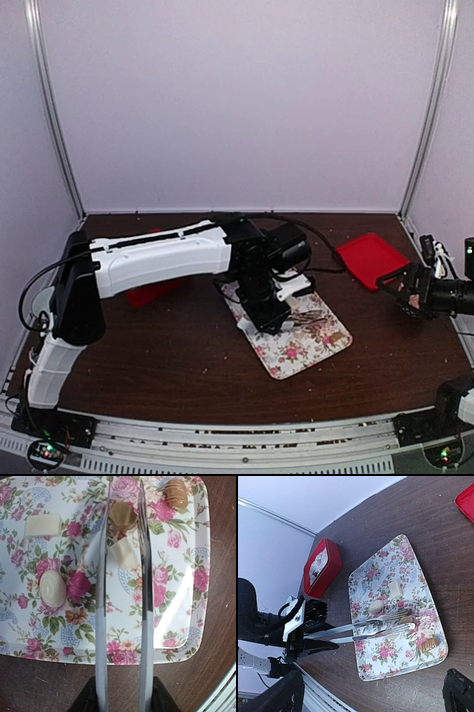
Q: Pixel (x=335, y=488) — depth? Roughly is fine.
A: I'd estimate 61cm.
Q: Give me the range from the camera to pixel (x=382, y=675). Roughly is fine.
A: Estimated at 31cm.
Q: Find which of pixel (x=289, y=515) and pixel (x=383, y=564) lies farther from the camera.
A: Probably pixel (x=289, y=515).
Q: Is pixel (x=384, y=702) less than 60cm out from the lens?
A: yes
Q: Which is at a greater distance from the camera, pixel (x=423, y=502) or pixel (x=342, y=560)?
A: Pixel (x=342, y=560) is further away.
